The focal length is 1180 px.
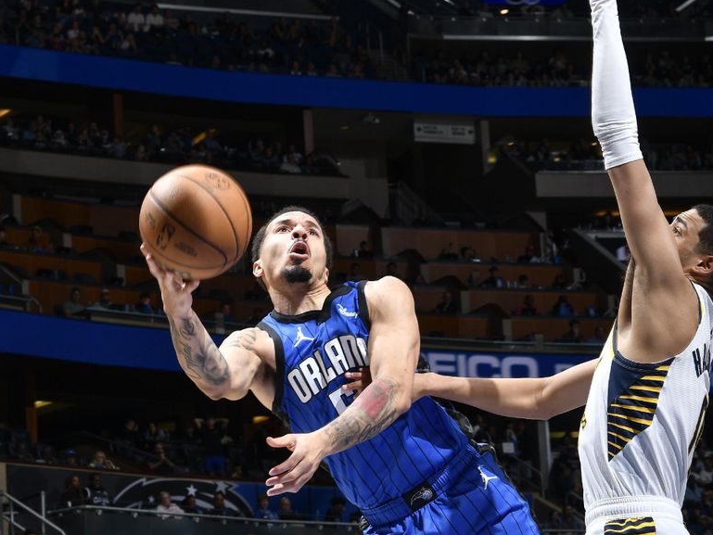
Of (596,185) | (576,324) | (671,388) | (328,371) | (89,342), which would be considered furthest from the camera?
(596,185)

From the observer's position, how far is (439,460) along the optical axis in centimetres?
498

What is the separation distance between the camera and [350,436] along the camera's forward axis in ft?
13.9

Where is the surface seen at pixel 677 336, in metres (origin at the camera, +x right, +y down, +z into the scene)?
(1.00, 0.21, 3.69)

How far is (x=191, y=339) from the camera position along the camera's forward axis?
450 cm

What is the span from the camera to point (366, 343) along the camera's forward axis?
4895 mm

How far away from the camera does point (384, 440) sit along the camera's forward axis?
487cm

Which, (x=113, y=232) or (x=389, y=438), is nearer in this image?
(x=389, y=438)

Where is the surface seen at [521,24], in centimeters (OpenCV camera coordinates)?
(484, -713, 3460)

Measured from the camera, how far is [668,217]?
31323mm

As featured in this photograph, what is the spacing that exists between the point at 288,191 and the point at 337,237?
6.80 feet

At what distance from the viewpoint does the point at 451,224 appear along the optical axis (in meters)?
31.2

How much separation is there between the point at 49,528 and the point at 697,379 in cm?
1272

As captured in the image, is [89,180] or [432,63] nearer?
[89,180]

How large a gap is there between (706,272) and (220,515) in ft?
45.1

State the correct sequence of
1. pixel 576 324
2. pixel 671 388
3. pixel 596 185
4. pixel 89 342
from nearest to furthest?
pixel 671 388 → pixel 89 342 → pixel 576 324 → pixel 596 185

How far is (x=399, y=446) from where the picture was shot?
4.92m

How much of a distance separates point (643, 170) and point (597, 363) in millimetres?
897

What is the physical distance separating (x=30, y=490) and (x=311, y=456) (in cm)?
1419

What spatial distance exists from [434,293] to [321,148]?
340 inches

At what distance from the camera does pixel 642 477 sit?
3.79 metres

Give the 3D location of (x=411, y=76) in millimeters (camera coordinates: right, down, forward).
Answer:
(1487, -5191, 32054)

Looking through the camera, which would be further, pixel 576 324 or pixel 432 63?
pixel 432 63
